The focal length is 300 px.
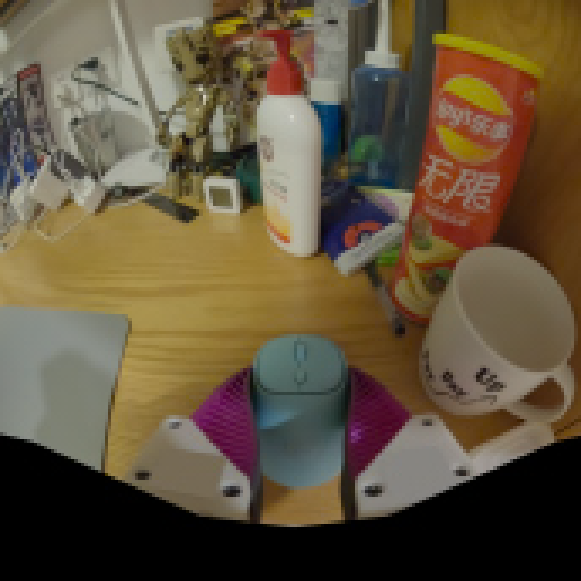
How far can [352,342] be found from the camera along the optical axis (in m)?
0.225

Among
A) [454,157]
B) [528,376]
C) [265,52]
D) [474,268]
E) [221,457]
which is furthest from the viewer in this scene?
[265,52]

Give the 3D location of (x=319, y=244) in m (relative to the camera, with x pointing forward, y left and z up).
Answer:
(0.288, -0.028, 0.045)

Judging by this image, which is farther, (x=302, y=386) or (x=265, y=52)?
(x=265, y=52)

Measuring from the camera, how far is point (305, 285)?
26.5cm

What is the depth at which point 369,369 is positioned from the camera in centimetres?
20.9

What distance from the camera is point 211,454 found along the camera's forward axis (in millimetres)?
84

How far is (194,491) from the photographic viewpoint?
0.066 metres

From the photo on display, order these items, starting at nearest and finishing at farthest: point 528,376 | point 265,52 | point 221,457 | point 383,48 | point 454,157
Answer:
1. point 221,457
2. point 528,376
3. point 454,157
4. point 383,48
5. point 265,52

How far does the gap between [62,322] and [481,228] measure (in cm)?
37.2

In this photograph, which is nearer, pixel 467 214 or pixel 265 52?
pixel 467 214

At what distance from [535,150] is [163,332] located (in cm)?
32.7

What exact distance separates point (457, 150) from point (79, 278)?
374 mm

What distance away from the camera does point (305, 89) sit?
0.357m

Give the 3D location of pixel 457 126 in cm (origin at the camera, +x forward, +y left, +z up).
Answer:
(11.8, -8.8, 8.3)

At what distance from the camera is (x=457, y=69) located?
0.316 ft

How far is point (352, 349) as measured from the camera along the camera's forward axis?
22.1 cm

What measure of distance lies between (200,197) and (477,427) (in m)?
0.390

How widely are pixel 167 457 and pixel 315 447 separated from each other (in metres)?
0.077

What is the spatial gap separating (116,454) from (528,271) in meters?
0.319

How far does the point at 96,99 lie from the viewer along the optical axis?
370mm

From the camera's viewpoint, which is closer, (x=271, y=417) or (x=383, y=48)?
(x=271, y=417)

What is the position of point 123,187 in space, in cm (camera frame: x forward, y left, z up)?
(36.9, 25.0, 14.6)
